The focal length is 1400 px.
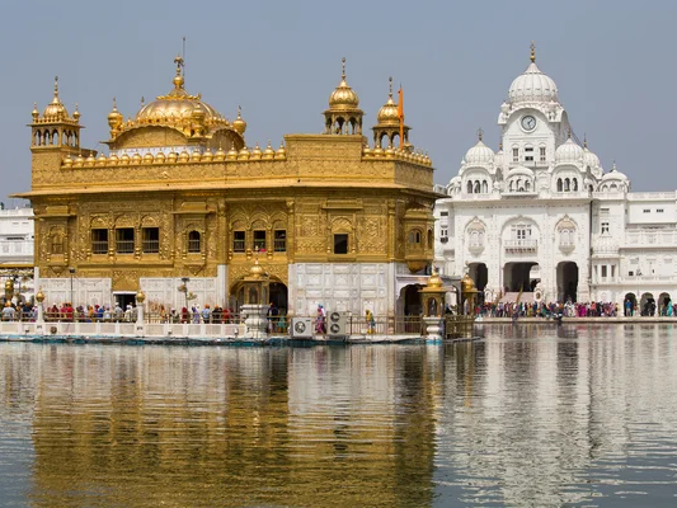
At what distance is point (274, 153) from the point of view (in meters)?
41.3

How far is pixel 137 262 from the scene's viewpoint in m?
43.2

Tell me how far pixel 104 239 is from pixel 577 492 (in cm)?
3321

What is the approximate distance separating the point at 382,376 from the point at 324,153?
1668 cm

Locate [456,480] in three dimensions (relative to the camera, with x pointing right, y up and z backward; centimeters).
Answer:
(111, -214, -1317)

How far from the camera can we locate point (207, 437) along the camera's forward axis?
1593cm

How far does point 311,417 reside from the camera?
18.0 m

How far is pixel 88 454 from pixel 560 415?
6561 millimetres

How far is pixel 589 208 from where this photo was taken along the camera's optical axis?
79.1 meters

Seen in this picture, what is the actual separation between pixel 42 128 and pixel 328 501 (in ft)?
115

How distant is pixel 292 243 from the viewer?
134ft

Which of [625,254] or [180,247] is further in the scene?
[625,254]

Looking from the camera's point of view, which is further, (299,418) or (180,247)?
(180,247)

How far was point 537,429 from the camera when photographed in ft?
54.7

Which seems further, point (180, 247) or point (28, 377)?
point (180, 247)

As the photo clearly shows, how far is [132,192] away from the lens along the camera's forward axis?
42929mm

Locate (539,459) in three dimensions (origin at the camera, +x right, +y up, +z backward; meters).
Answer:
(2.06, -2.11, -14.38)

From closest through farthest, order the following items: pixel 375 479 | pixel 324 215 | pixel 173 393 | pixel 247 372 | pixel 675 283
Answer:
pixel 375 479
pixel 173 393
pixel 247 372
pixel 324 215
pixel 675 283

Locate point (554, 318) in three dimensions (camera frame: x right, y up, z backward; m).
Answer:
(10.37, -3.08, -67.14)

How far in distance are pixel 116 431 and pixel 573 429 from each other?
5.44 meters

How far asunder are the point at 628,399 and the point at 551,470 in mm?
7149

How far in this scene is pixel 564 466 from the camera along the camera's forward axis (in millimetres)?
13909

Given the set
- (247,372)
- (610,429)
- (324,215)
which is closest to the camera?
(610,429)
